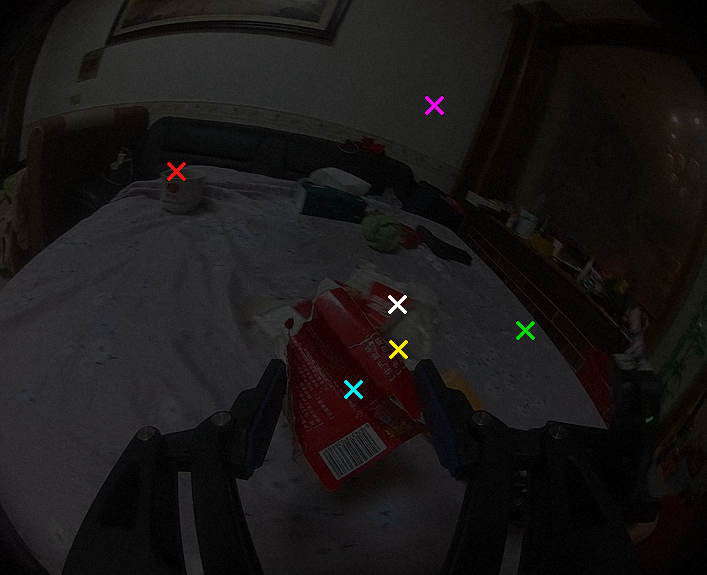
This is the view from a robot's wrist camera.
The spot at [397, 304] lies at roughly 0.240 m from the camera.
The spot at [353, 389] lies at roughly 0.116 m from the camera.
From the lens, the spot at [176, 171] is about 0.388 m away.
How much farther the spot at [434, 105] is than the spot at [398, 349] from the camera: 1.293 m.
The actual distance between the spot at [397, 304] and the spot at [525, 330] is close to 0.366 m.
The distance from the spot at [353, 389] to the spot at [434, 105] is 2.062 m.
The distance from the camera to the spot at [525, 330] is 0.447 m.
